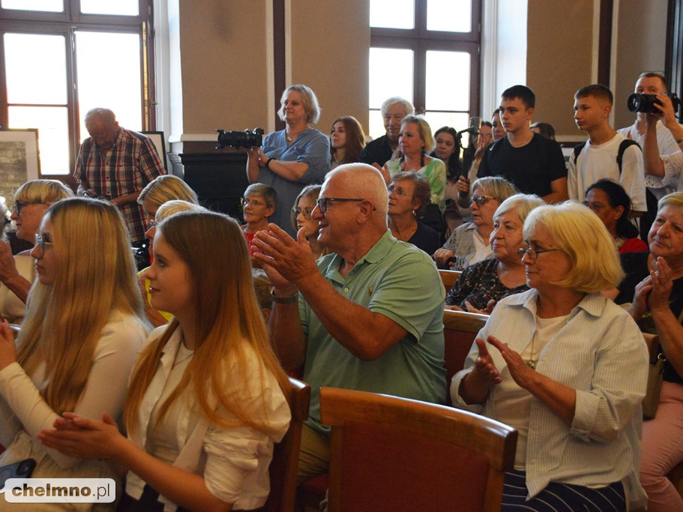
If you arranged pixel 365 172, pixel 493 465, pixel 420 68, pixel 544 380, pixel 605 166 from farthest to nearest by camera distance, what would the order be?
pixel 420 68
pixel 605 166
pixel 365 172
pixel 544 380
pixel 493 465

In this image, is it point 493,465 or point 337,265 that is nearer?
point 493,465

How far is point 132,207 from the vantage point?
199 inches

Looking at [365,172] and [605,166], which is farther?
[605,166]

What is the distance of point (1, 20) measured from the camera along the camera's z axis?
602 cm

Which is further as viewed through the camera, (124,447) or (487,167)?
(487,167)

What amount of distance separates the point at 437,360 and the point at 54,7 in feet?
17.4

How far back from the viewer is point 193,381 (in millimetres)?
1511

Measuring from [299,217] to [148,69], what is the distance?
345 cm

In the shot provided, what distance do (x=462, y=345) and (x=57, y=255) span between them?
1.13 meters

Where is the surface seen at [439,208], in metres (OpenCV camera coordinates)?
(0.56, -0.27, 4.33)

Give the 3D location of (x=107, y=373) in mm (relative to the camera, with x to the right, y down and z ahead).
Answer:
(-504, 254, 1657)

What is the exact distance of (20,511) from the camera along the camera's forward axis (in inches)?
62.5

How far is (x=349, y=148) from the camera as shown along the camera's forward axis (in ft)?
15.5

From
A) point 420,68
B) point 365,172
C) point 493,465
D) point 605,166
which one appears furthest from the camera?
point 420,68

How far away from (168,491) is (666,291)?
4.83 feet

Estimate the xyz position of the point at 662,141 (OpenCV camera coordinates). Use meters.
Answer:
(1.69, -0.60, 4.01)

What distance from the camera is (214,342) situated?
5.03 feet

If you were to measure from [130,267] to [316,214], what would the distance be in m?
0.58

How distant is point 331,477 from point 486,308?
4.22ft

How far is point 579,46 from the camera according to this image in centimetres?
678

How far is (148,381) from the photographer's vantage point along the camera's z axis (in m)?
1.60

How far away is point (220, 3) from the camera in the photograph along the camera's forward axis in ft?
19.2
